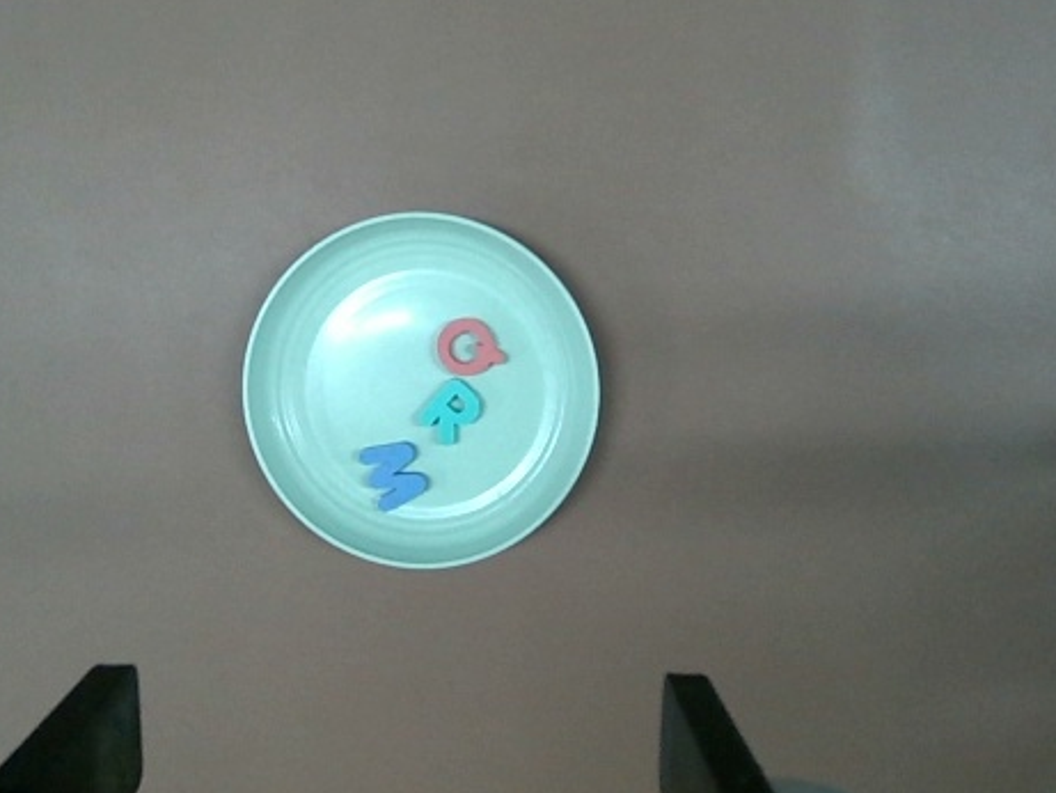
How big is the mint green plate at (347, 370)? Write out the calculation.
Real size ≈ 20.0 cm
Opposite edges: (243, 390), (599, 390)
Size in pixels = 599 − 243 = 356 px
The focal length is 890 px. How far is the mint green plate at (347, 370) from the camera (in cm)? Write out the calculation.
Depth = focal length × real size ÷ size in pixels = 890 × 20.0 ÷ 356 = 50.0 cm
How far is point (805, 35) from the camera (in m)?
0.486
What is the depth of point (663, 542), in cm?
51.9
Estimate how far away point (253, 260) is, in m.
0.521
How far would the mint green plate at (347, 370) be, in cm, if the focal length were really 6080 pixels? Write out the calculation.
Depth = focal length × real size ÷ size in pixels = 6080 × 20.0 ÷ 356 = 341.6 cm
